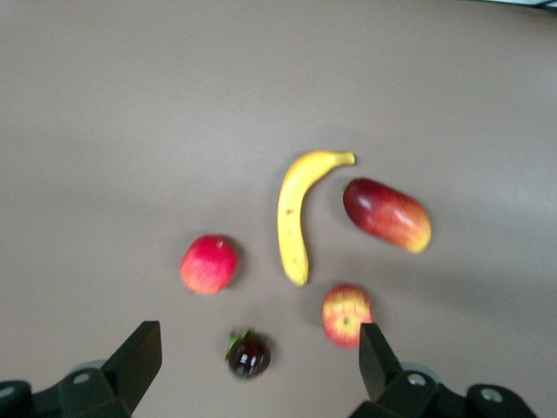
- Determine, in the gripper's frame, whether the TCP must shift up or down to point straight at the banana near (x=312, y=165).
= up
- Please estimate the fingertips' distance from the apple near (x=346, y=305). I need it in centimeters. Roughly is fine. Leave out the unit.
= 27
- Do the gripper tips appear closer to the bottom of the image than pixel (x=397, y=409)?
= no
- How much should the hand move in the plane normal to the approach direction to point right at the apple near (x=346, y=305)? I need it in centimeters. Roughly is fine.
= right: 9, down: 7
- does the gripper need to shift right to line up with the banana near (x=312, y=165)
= yes
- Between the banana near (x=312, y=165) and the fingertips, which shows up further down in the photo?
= the fingertips
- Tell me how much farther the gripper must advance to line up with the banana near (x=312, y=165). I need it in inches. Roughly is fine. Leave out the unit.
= 11
